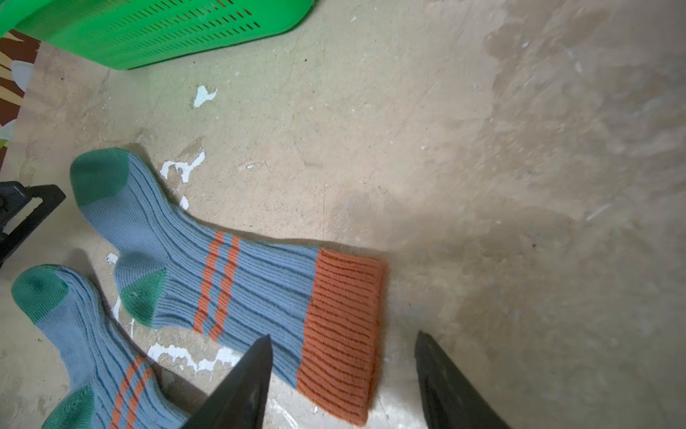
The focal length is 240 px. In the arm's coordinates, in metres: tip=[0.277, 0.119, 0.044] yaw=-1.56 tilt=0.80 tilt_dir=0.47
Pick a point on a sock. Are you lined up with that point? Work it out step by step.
Sock: pixel (198, 279)
Where the gripper would land if lowered vertically: (368, 333)
Gap right in the image ≈ -0.131 m
Gap up in the image ≈ 0.023 m
Image right, in the arm's axes = (cos(yaw), sin(yaw)) = (cos(-1.56), sin(-1.56)) = (0.011, -1.000)
Image up, in the arm's axes = (-sin(yaw), cos(yaw)) = (1.000, 0.011)
Move = gap right × image right + gap up × image up = -0.131 × (0.011, -1.000) + 0.023 × (1.000, 0.011) = (0.022, 0.131) m
Target = tip + move = (0.277, 0.119) + (0.022, 0.131) = (0.299, 0.250) m
Length of the move = √(0.022² + 0.131²) = 0.133 m
Lined up (within 0.02 m)? 0.133 ≥ 0.02, so no
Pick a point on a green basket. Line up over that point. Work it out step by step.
Green basket: pixel (122, 33)
Where the gripper would land if lowered vertically: (368, 333)
Gap right in the image ≈ -0.201 m
Gap up in the image ≈ 0.215 m
Image right, in the arm's axes = (cos(yaw), sin(yaw)) = (cos(-1.56), sin(-1.56)) = (0.011, -1.000)
Image up, in the arm's axes = (-sin(yaw), cos(yaw)) = (1.000, 0.011)
Move = gap right × image right + gap up × image up = -0.201 × (0.011, -1.000) + 0.215 × (1.000, 0.011) = (0.213, 0.203) m
Target = tip + move = (0.277, 0.119) + (0.213, 0.203) = (0.490, 0.322) m
Length of the move = √(0.213² + 0.203²) = 0.294 m
Lined up before the move (within 0.02 m)? 0.294 ≥ 0.02, so no
